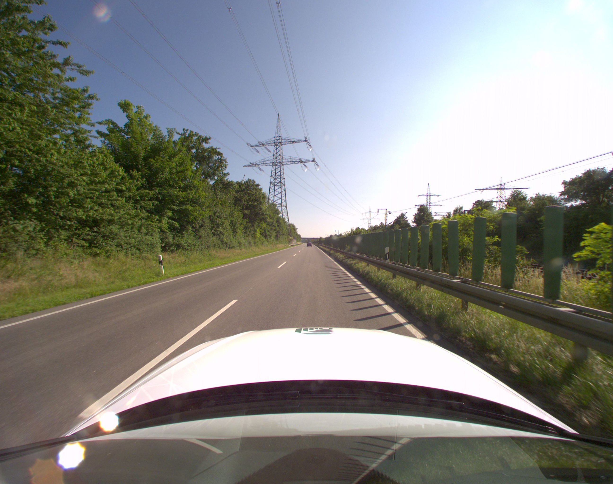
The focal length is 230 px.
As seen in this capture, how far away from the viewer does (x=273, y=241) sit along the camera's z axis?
59719 millimetres

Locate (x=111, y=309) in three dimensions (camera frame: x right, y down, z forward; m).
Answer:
(-4.71, 1.61, 5.42)

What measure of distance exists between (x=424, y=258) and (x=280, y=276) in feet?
20.5

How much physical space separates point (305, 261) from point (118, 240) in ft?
37.6

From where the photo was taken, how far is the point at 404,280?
791cm

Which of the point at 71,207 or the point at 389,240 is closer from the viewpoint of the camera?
the point at 389,240

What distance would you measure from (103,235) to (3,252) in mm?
4094

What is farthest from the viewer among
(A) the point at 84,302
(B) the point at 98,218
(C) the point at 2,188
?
(B) the point at 98,218

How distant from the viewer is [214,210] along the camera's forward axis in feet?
75.1

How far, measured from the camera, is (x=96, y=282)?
28.9ft

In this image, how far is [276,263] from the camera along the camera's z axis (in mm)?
16841

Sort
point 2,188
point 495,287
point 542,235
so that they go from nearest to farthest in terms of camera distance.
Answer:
1. point 542,235
2. point 495,287
3. point 2,188

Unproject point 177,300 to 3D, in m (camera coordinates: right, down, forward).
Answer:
(-3.60, 1.58, 6.19)

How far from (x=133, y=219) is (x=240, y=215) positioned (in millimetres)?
19204

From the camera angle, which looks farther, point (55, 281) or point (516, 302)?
point (55, 281)

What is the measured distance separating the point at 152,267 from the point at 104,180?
479 cm

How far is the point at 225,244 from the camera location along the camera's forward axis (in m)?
26.8

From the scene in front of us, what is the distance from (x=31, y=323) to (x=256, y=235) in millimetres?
39170

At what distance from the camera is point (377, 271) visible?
407 inches

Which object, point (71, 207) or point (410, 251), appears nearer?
point (410, 251)

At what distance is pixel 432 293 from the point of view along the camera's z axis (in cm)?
584

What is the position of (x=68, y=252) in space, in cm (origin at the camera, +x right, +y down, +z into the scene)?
(-1044, 48, 988)

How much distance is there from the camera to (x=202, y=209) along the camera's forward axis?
66.9 feet
